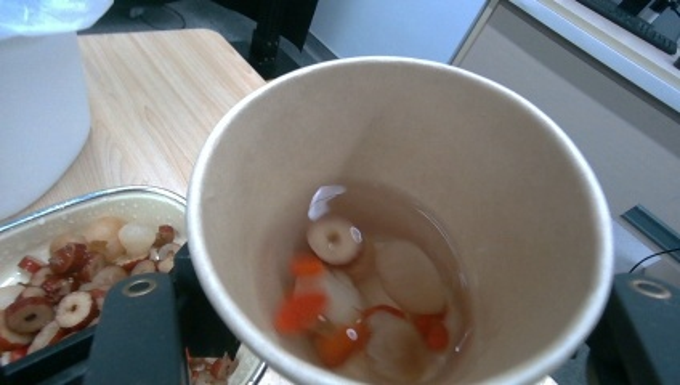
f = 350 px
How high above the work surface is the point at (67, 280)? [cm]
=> 11.5 centimetres.
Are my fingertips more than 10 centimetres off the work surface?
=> Yes.
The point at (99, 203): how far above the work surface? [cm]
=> 12.6 centimetres.
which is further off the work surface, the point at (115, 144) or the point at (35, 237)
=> The point at (35, 237).
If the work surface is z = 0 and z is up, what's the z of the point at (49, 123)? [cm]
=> 6.5 centimetres.
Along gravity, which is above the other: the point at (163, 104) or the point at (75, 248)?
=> The point at (75, 248).
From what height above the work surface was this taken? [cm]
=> 31.6 centimetres.
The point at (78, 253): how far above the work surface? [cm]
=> 12.5 centimetres.
